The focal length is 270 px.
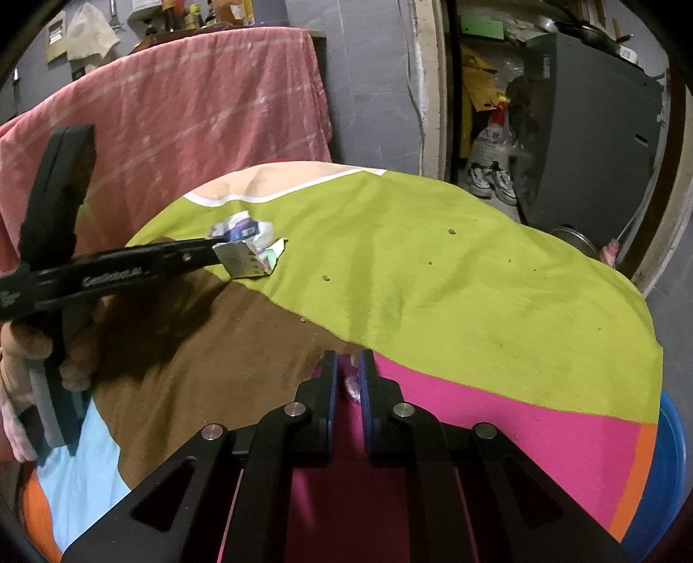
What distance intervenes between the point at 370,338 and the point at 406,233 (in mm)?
92

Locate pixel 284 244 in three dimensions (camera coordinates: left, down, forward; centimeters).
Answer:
(4.6, -3.4, 20.1)

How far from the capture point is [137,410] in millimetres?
110

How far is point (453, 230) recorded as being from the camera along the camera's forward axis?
0.186m

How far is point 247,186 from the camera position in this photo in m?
0.244

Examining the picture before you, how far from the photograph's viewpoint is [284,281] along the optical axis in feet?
0.576

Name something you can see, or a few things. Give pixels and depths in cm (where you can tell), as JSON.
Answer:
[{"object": "pink cloth", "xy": [194, 112], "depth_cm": 25.3}, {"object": "blue tub", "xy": [667, 467]}, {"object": "small crinkled silvery-pink scrap", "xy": [352, 387]}, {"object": "dark grey cabinet", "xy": [594, 138]}, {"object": "wrappers", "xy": [251, 247], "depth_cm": 16.1}]

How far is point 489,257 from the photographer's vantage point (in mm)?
162

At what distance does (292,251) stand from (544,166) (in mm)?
947

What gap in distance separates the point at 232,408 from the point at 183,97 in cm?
35.7

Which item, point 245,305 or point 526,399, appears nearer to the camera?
point 526,399

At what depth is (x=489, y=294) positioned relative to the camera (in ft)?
0.460

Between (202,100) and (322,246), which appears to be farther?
(202,100)

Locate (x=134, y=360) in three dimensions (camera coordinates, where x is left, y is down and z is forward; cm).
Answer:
(14.3, 4.9, 13.5)

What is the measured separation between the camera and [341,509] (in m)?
0.079

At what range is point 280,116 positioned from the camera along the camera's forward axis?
0.382m

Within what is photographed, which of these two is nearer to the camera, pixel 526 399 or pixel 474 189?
pixel 526 399

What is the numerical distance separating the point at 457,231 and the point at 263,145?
1.133 feet
